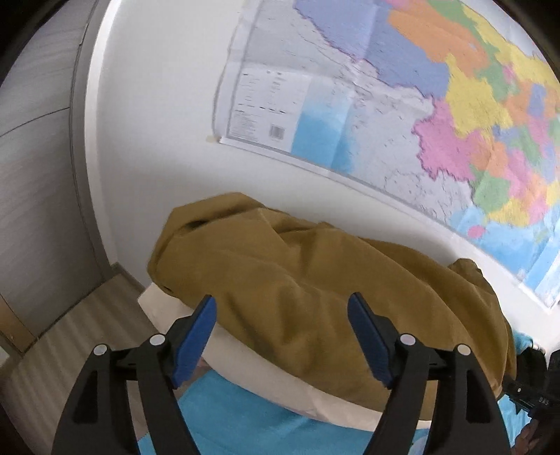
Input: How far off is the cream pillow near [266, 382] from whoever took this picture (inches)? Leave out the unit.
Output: 5.9
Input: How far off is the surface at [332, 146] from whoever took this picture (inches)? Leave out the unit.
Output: 11.8
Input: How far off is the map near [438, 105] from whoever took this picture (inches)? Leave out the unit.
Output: 7.7
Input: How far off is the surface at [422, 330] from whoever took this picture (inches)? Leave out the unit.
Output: 5.9
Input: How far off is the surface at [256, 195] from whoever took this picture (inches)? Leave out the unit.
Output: 15.7
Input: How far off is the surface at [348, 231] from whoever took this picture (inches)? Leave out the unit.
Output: 14.1
